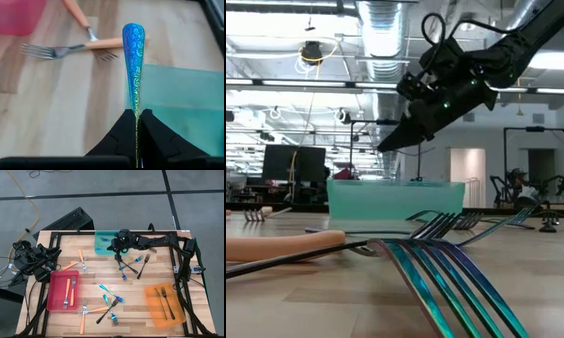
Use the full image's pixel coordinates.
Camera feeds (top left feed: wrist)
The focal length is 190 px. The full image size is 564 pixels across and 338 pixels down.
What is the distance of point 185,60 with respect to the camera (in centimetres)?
32.4

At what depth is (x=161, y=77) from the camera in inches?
10.55

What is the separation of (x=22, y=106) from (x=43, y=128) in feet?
0.137

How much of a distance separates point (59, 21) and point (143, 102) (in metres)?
0.216

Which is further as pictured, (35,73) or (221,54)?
(221,54)

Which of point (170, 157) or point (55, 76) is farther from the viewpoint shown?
point (55, 76)

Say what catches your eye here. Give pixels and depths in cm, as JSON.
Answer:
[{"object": "teal tray", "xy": [205, 105], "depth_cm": 26.9}, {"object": "blue fork", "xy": [133, 61], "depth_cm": 12.3}]

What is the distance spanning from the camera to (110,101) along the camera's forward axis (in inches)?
10.19

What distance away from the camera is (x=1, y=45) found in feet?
0.987

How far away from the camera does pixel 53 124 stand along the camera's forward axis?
231 mm

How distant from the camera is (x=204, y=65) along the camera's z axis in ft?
1.053

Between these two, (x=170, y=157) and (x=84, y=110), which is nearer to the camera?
(x=170, y=157)

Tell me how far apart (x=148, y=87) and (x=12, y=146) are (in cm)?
18.3

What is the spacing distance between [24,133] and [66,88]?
0.078 m

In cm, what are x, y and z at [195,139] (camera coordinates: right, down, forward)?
(10.5, 7.0, 23.5)

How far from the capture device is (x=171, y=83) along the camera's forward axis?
0.873ft

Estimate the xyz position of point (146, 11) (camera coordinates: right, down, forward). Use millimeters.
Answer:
(73, -156, 408)

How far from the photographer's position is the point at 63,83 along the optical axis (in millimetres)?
270
